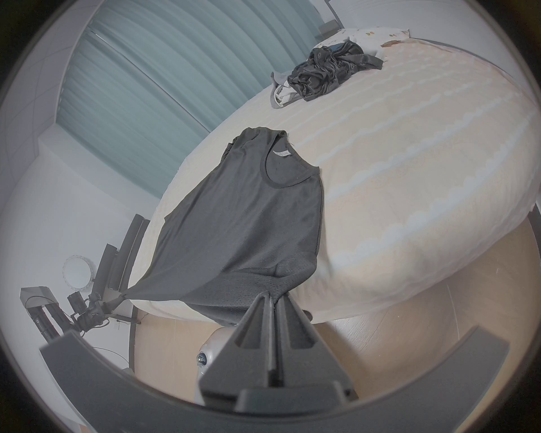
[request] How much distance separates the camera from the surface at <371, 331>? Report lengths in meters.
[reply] Its depth is about 0.340 m.
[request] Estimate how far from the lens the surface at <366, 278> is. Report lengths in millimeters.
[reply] It's roughly 121 mm from the lens.
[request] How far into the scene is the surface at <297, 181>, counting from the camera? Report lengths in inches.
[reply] The camera is 8.2 in from the surface at <297, 181>.
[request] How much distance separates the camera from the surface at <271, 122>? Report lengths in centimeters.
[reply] I'd estimate 41.4 cm.
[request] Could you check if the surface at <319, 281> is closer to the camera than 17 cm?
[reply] yes
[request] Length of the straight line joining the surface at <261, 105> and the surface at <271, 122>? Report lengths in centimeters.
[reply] approx 36.2 cm
